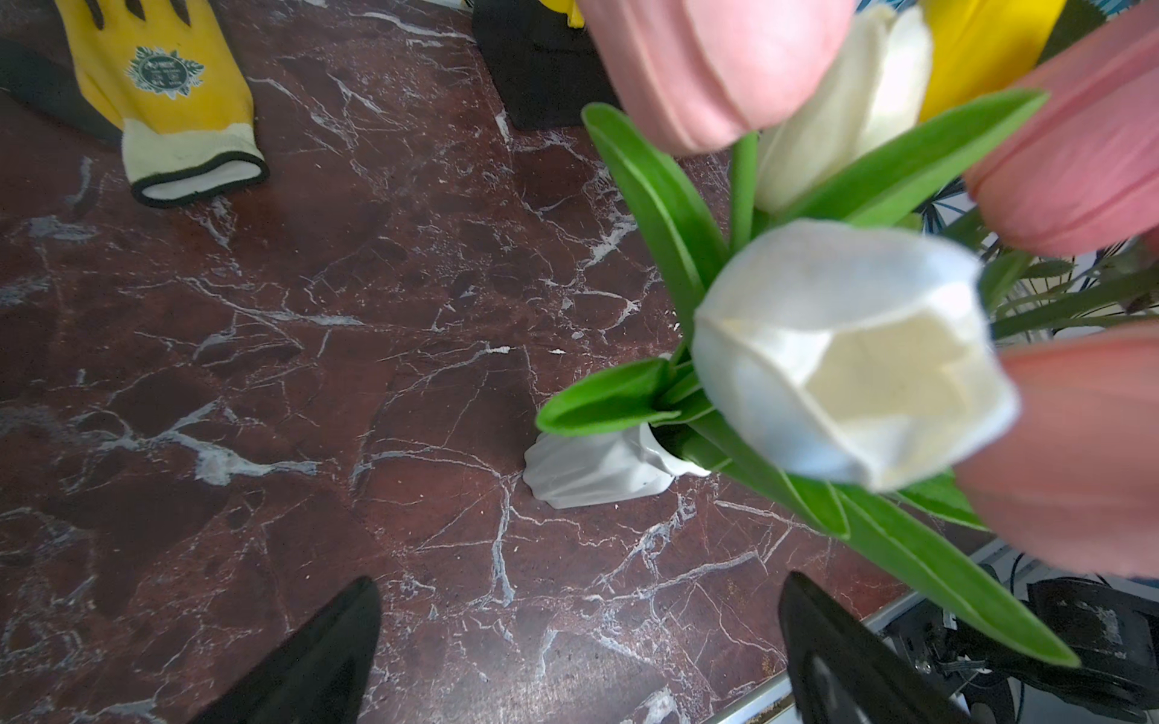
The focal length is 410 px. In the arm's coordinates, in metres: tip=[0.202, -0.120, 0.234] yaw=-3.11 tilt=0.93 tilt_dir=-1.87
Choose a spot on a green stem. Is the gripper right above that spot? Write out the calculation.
Green stem: at (742, 174)
Going straight down, the gripper lands at: (450, 557)
Gap right in the picture ≈ 0.013 m
Gap up in the picture ≈ 0.075 m
Picture right, in the arm's axes = (cos(yaw), sin(yaw)) = (cos(-3.11), sin(-3.11)) = (-1.000, -0.032)
Picture up, in the arm's axes = (-sin(yaw), cos(yaw)) = (0.032, -1.000)
Move = gap right · picture right + gap up · picture up = 0.013 · (-1.000, -0.032) + 0.075 · (0.032, -1.000) = (-0.011, -0.075) m
New position = tip + move = (0.202, -0.120) + (-0.011, -0.075) = (0.191, -0.195) m
Distance to move = √((-0.011)² + (-0.075)²) = 0.076 m
Lined up (within 0.02 m)? 0.076 ≥ 0.02, so no
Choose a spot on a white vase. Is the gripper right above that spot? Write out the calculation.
White vase: at (613, 466)
Going straight down, the gripper lands at: (450, 557)
Gap right in the picture ≈ 0.053 m
Gap up in the picture ≈ 0.041 m
Picture right, in the arm's axes = (cos(yaw), sin(yaw)) = (cos(-3.11), sin(-3.11)) = (-1.000, -0.032)
Picture up, in the arm's axes = (-sin(yaw), cos(yaw)) = (0.032, -1.000)
Move = gap right · picture right + gap up · picture up = 0.053 · (-1.000, -0.032) + 0.041 · (0.032, -1.000) = (-0.052, -0.043) m
New position = tip + move = (0.202, -0.120) + (-0.052, -0.043) = (0.150, -0.163) m
Distance to move = √((-0.052)² + (-0.043)²) = 0.067 m
Lined up (within 0.02 m)? 0.067 ≥ 0.02, so no
